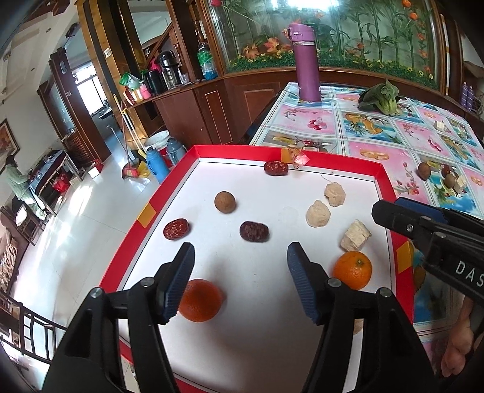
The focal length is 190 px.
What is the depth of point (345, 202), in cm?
18.3
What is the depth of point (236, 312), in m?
0.126
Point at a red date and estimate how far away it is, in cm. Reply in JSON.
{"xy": [175, 229], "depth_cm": 17.5}
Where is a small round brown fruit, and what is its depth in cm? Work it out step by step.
Position in the image: (226, 203)
Edges: (217, 194), (233, 210)
Span in pixels = √((233 − 217)² + (210 − 194)²) = 23 px
Actual span ≈ 2.3 cm
Depth = focal length × actual span ÷ span in pixels = 190 × 2.3 ÷ 23 = 19.0 cm
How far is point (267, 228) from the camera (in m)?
0.165
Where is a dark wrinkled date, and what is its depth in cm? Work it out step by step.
Position in the image: (251, 231)
Edges: (239, 229), (268, 235)
Span in pixels = √((268 − 239)² + (235 − 229)²) = 30 px
Actual span ≈ 2.6 cm
Depth = focal length × actual span ÷ span in pixels = 190 × 2.6 ÷ 30 = 16.5 cm
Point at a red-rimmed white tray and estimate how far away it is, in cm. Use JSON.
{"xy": [259, 344], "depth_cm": 10.6}
